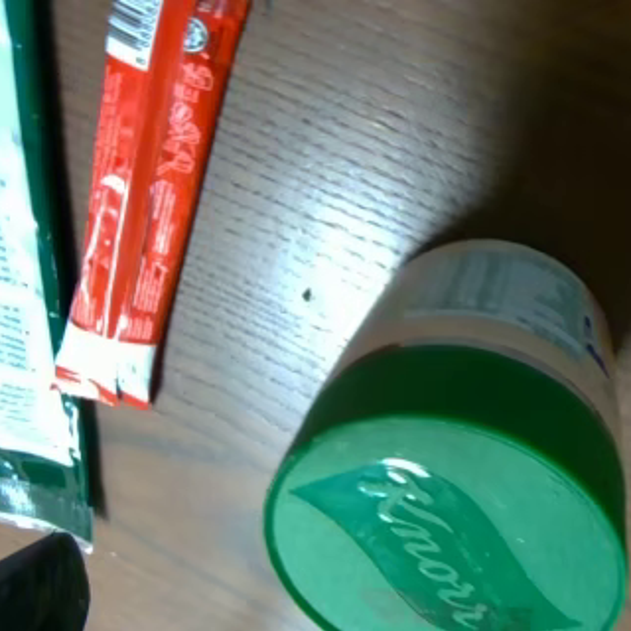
How far forward along the approach axis does the green-lidded jar at (446, 539) sit relative to the gripper's fingertips? Answer: 0.015m
How far to the left or right of where the gripper is pointing is the green-lidded jar at (446, 539)? Answer: 0.008m right
